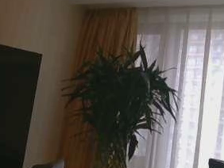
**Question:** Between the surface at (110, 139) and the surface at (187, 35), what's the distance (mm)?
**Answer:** 1232 millimeters

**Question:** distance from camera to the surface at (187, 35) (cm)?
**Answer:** 265.4 centimeters

